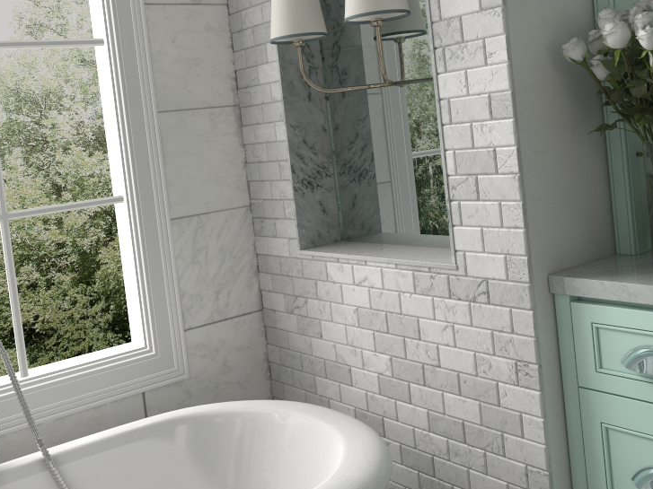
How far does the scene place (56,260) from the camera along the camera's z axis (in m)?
7.57

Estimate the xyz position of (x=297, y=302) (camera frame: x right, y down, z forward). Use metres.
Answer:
(-0.10, 0.20, 2.75)

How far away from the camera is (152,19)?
102 inches

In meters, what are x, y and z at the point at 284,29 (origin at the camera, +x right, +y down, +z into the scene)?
(-0.13, -0.65, 2.36)

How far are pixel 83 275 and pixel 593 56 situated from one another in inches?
256

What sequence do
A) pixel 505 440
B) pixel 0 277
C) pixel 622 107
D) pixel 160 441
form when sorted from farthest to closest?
pixel 0 277, pixel 160 441, pixel 505 440, pixel 622 107

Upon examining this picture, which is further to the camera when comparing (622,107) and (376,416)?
(376,416)

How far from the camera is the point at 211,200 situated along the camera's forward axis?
2.78m

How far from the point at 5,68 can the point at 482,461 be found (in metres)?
6.40

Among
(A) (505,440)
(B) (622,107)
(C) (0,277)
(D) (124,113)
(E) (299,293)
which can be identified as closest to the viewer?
(B) (622,107)

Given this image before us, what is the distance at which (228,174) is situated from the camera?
2.82 meters

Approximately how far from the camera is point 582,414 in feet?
6.59

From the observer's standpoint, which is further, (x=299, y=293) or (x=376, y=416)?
(x=299, y=293)

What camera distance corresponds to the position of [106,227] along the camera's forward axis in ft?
25.8

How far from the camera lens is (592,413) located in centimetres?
199

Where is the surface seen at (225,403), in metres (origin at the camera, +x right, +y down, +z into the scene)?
(-0.31, 0.49, 2.48)

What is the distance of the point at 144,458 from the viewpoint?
7.69 ft

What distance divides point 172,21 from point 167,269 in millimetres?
846

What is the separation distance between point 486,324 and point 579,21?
82 cm

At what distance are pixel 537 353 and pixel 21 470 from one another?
1.38m

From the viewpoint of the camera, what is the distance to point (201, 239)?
2767mm

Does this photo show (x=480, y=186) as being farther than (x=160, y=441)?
No

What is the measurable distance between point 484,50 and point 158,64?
119 centimetres
